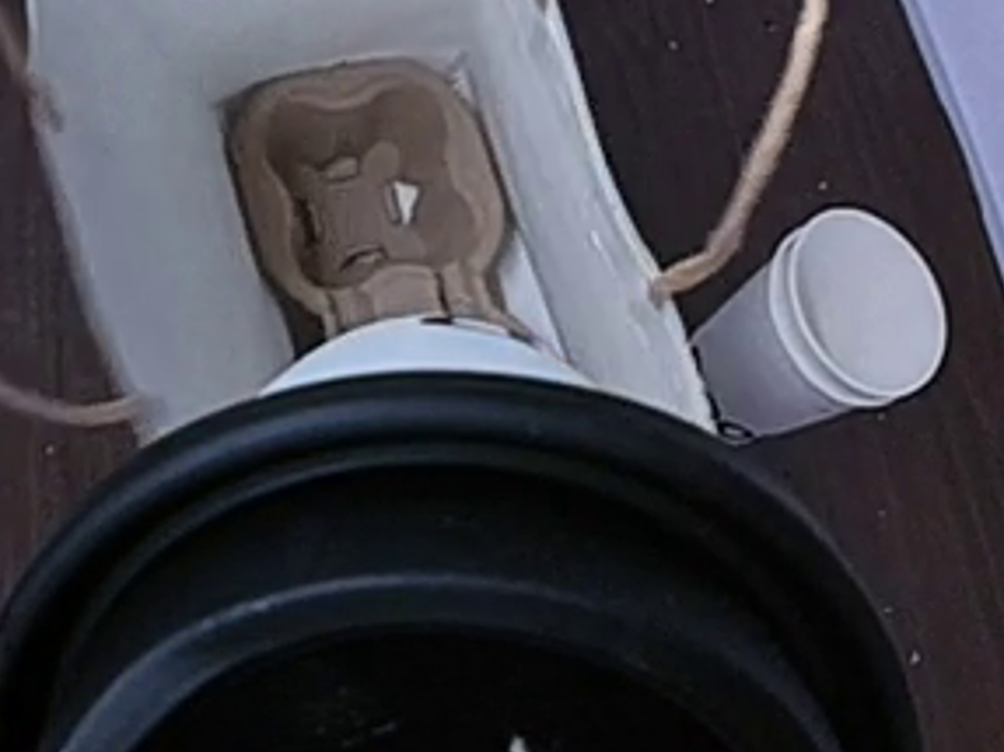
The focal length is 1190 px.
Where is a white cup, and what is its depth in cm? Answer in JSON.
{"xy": [834, 330], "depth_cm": 48.5}
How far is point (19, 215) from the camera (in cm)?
51.7
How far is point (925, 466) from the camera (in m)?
0.62
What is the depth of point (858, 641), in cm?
9.1
